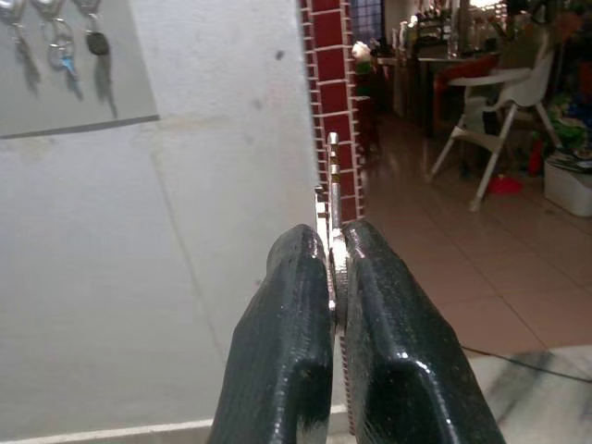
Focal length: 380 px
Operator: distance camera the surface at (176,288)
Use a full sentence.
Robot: The camera is separated from the surface at (176,288) by 79.2 centimeters.
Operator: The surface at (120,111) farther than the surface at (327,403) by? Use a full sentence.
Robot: From the camera, the surface at (120,111) is more distant than the surface at (327,403) by 57.4 centimeters.
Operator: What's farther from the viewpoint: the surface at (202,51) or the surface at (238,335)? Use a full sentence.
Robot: Of the surface at (202,51) and the surface at (238,335), the one sitting further away is the surface at (202,51).
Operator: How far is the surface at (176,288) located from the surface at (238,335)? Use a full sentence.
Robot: A straight line from the surface at (176,288) to the surface at (238,335) would be 77.8 centimeters long.
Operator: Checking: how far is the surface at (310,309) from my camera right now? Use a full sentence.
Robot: Measured from the camera, the surface at (310,309) is 6.4 centimeters away.
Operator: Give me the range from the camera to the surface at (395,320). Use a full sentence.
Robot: The surface at (395,320) lies at roughly 6.2 centimeters from the camera.
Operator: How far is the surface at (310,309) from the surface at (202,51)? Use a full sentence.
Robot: As the crow flies, the surface at (310,309) to the surface at (202,51) is 63.1 centimeters.
